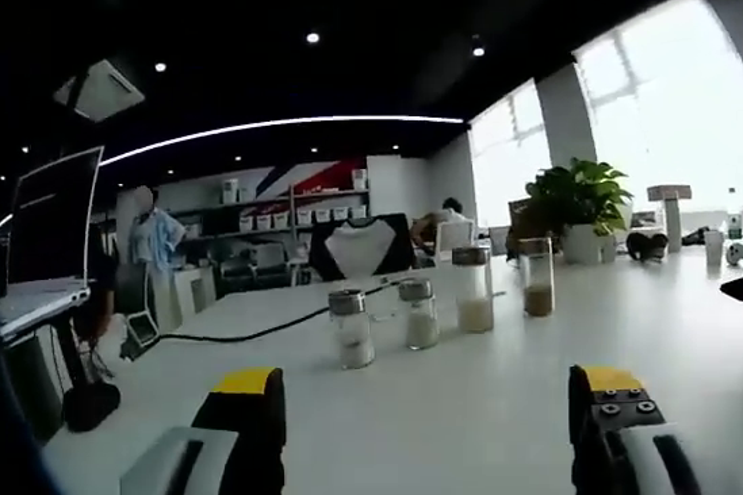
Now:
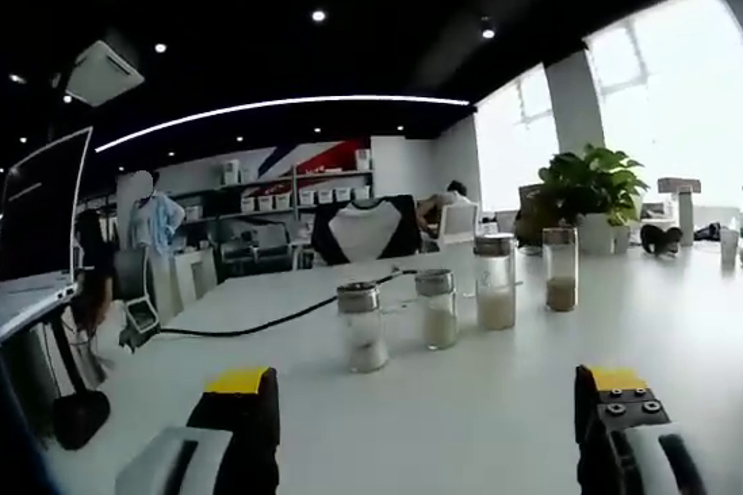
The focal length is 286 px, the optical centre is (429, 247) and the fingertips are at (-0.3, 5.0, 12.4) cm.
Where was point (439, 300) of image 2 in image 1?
[420, 305]
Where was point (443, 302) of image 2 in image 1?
[424, 307]
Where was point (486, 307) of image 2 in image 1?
[466, 312]
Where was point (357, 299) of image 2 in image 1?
[345, 302]
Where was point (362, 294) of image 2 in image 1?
[349, 298]
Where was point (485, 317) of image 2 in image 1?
[465, 321]
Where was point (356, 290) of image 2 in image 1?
[344, 294]
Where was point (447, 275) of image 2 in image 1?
[426, 282]
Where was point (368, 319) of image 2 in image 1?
[356, 320]
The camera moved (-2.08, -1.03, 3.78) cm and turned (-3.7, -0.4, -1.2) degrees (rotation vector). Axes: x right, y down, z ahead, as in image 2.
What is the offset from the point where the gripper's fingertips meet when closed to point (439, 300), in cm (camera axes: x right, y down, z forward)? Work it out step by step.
Same point in image 1: (420, 305)
Lens distortion: small
Corrected for the turn = (420, 305) rotated by (3.7, 0.4, 1.2) degrees = (421, 286)
Parallax in x = 421 − 439 = -18 px
Pixels from centre = 421 − 429 = -8 px
Depth = (focal length × move right − pixels from centre × move ahead) ÷ parallax = (286 × (-2.08) − (-8) × 3.78) ÷ (-18) = (-594.88 − (-30.24)) ÷ (-18) = -564.64 ÷ (-18) = 31.4 cm
Right of the camera ≈ 1.0 cm
Down from the camera ≈ 6.0 cm
Offset = (right, down, depth) − fingertips = (1.0, 6.0, 31.4) − (-0.3, 5.0, 12.4) = (1.3, 1.0, 19.0) cm
Between the fingers? no
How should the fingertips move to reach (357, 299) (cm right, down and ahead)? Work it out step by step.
Same point in image 1: (345, 302)
Lens distortion: too large to triangulate
Estimated depth ≈ 26.3 cm
Right of the camera ≈ -6.9 cm
Down from the camera ≈ 5.0 cm
Offset = (right, down, depth) − fingertips = (-6.9, 5.0, 26.3) − (-0.3, 5.0, 12.4) = (-6.6, 0.0, 13.9) cm
Between the fingers? no
